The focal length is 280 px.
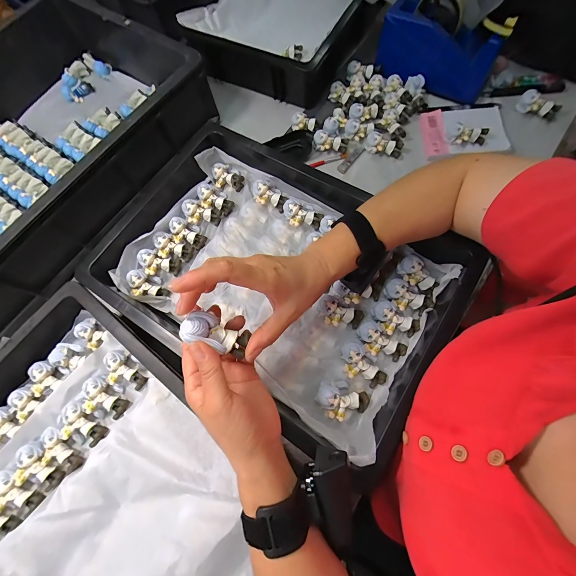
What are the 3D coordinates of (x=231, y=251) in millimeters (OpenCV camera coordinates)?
(-89, -57, 437)

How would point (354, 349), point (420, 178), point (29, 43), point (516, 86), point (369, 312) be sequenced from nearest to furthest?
point (420, 178) → point (354, 349) → point (369, 312) → point (516, 86) → point (29, 43)

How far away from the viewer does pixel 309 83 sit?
19.14 inches

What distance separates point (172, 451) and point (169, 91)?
1.684ft

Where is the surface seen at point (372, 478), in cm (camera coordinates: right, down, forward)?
(8.2, 18.6, 27.0)

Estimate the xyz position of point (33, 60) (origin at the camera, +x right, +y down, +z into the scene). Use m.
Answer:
(-0.498, -0.446, 0.543)

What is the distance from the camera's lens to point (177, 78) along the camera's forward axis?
433 millimetres

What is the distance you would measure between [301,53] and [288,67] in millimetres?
128

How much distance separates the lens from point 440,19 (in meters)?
0.421

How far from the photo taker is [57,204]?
1.314 feet

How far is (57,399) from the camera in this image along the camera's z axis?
1.182 feet

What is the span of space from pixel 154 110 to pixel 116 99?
21.8cm

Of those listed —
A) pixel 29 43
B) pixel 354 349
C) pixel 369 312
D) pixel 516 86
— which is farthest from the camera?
pixel 29 43

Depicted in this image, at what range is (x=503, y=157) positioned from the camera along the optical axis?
27.7cm

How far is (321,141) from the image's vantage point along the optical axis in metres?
0.501

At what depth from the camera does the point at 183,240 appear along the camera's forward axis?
43.8 centimetres

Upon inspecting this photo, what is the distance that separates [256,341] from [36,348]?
1.164 feet

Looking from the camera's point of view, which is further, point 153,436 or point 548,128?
point 548,128

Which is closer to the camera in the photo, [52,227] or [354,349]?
[354,349]

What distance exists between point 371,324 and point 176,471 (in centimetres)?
28.4

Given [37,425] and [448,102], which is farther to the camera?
[448,102]

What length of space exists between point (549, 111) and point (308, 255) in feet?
1.637

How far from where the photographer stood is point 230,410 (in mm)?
216
